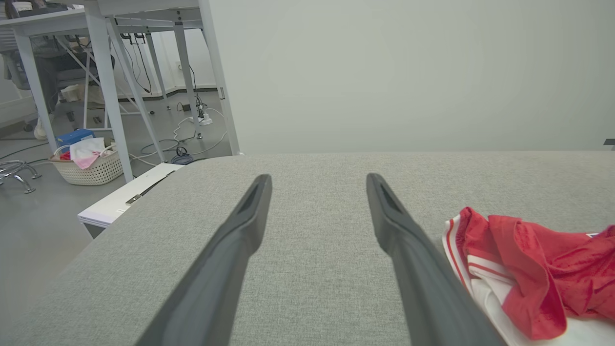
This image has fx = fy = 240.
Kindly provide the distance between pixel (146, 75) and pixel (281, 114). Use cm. 241.1 cm.
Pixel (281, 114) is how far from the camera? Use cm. 72.2 cm.
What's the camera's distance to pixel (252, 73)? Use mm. 669 mm.
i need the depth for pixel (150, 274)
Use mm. 265 mm.
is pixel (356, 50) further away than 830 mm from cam No.
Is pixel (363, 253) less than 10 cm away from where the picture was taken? No.
